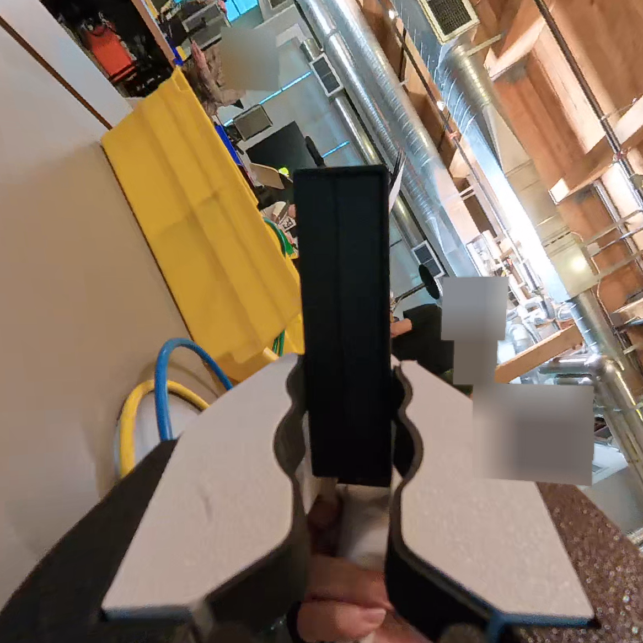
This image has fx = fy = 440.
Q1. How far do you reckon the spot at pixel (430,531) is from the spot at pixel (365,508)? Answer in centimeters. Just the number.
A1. 15.9

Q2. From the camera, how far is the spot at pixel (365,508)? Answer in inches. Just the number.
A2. 8.4

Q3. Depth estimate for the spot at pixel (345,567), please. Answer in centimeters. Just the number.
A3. 18.5

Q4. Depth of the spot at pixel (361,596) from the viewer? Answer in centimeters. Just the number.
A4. 17.6

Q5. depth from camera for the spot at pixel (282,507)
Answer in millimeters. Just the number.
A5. 73

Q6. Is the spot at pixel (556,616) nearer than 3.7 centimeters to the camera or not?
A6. No

